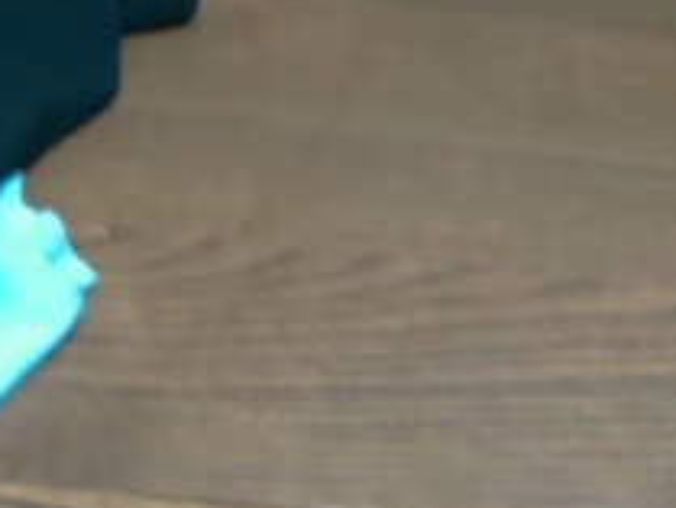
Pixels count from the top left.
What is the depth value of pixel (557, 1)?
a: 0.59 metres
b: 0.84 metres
a: 0.59 metres
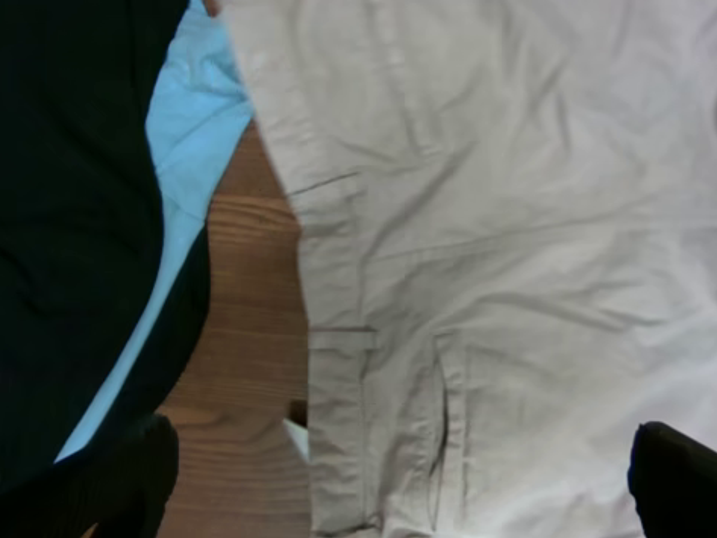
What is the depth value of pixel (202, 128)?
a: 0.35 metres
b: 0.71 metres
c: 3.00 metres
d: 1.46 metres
a: 0.35 metres
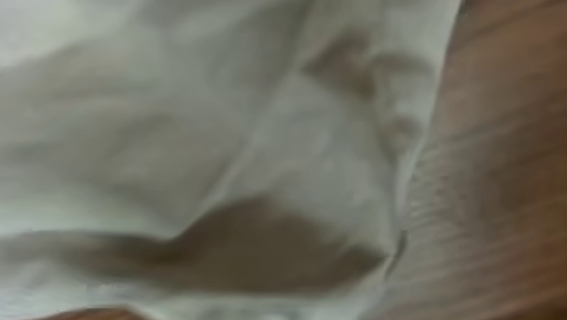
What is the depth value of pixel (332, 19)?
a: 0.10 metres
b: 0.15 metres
b: 0.15 metres
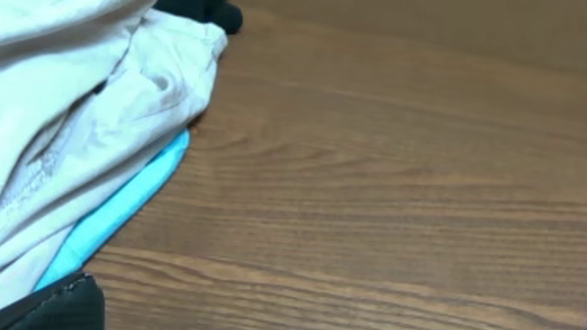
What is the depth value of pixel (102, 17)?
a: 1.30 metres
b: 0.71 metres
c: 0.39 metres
c: 0.39 metres
